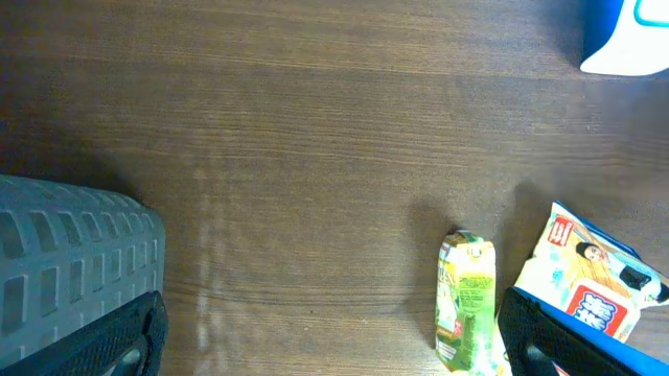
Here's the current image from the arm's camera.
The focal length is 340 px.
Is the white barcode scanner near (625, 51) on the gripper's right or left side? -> right
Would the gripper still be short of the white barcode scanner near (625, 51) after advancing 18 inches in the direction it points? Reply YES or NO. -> NO
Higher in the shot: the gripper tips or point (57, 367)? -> the gripper tips
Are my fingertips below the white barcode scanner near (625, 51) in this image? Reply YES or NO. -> YES
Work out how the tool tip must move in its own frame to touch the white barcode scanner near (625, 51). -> right 11.8 inches, up 1.8 inches, forward 12.0 inches
